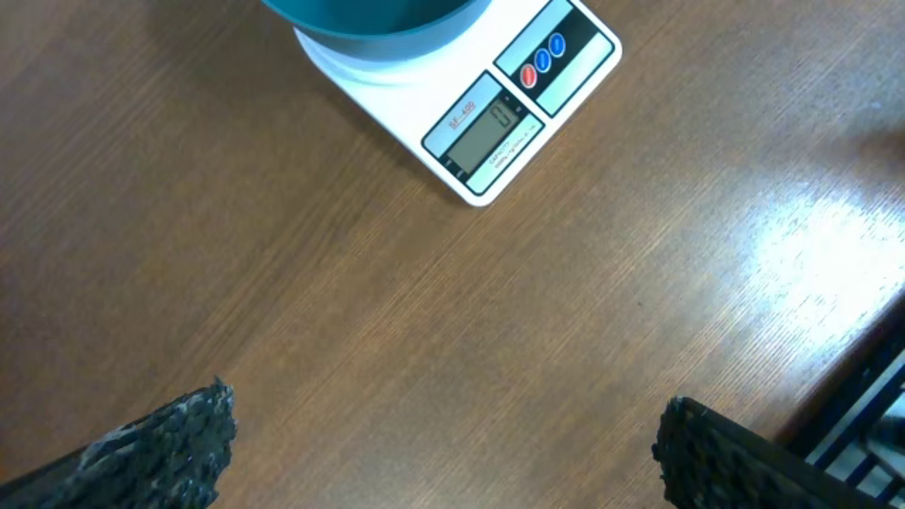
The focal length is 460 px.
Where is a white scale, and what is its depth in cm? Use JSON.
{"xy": [475, 101], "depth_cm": 30.9}
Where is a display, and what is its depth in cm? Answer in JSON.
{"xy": [498, 120], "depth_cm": 31.0}
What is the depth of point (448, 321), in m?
0.32
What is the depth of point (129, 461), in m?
0.07
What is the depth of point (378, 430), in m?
0.32
